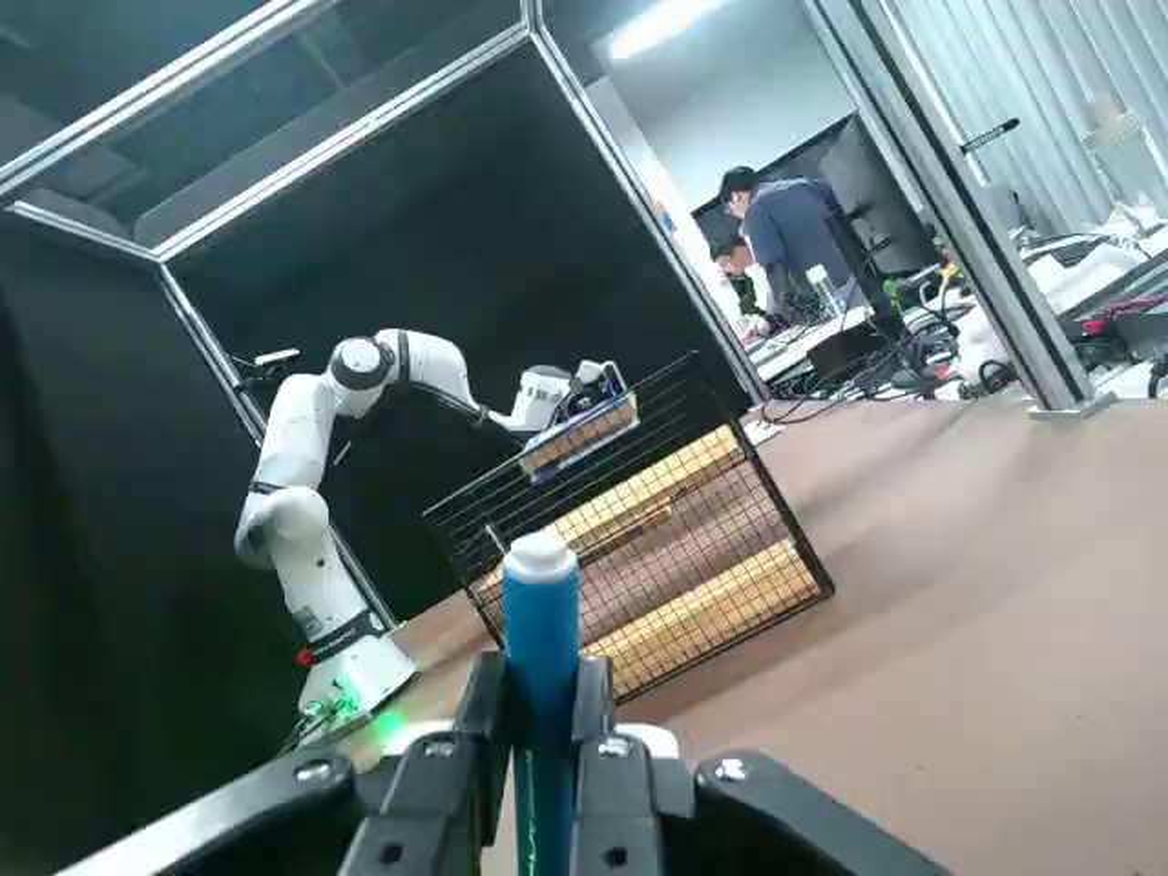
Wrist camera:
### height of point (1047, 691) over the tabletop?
0.000 m

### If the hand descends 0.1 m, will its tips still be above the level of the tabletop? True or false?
true

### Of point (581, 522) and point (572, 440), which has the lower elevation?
point (581, 522)

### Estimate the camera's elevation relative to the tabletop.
0.264 m

